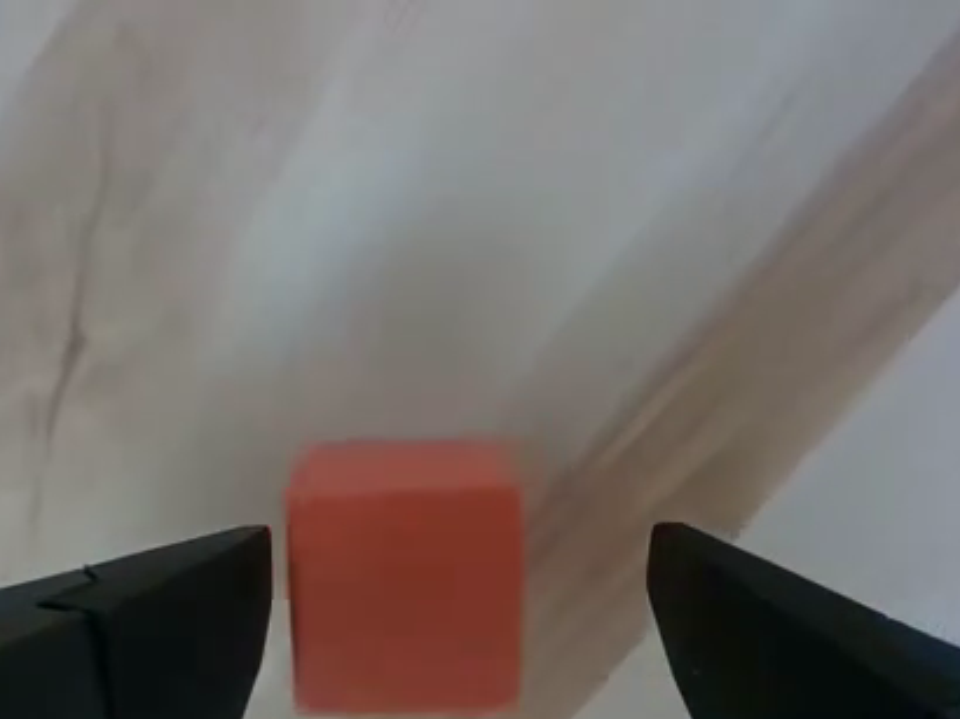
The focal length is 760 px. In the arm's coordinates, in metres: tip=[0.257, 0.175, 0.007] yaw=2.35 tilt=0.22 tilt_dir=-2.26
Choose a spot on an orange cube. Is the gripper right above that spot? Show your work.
Orange cube: pixel (403, 574)
Going straight down, the gripper lands at: (461, 560)
Offset right in the image ≈ -0.008 m
Offset up in the image ≈ 0.002 m
Image right, in the arm's axes = (cos(yaw), sin(yaw)) = (cos(2.35), sin(2.35)) = (-0.703, 0.711)
Image up, in the arm's axes = (-sin(yaw), cos(yaw)) = (-0.711, -0.703)
Move = offset right * image right + offset up * image up = -0.008 * (-0.703, 0.711) + 0.002 * (-0.711, -0.703) = (0.004, -0.007) m
Target = tip + move = (0.257, 0.175) + (0.004, -0.007) = (0.261, 0.168) m
Distance to move = sqrt(0.004^2 + (-0.007)^2) = 0.008 m
Lined up (within 0.02 m)? 0.008 < 0.02, so yes
